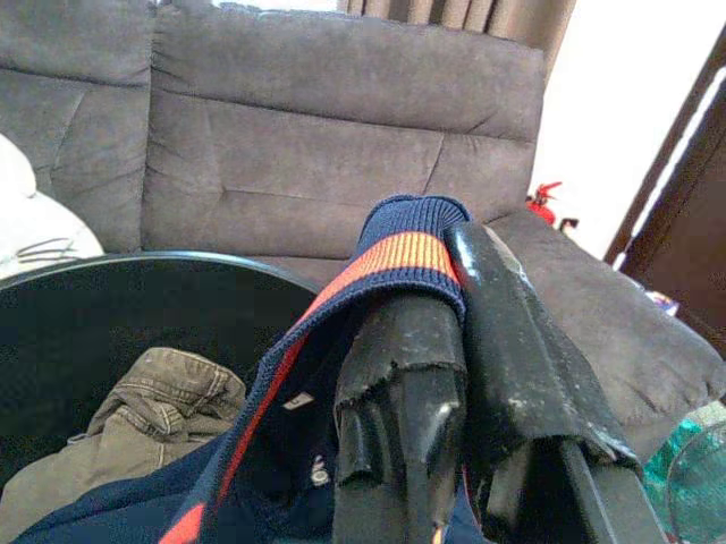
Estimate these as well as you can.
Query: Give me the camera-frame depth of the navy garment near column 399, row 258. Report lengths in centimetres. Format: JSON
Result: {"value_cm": 6.9}
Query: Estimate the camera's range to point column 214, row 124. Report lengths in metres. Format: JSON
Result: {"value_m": 0.899}
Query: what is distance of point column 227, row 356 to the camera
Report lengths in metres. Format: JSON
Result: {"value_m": 0.419}
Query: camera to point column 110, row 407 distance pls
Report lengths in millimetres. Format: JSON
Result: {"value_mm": 362}
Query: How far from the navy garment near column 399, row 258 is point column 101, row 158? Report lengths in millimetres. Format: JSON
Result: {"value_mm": 949}
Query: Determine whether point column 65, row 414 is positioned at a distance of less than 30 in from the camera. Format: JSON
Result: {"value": true}
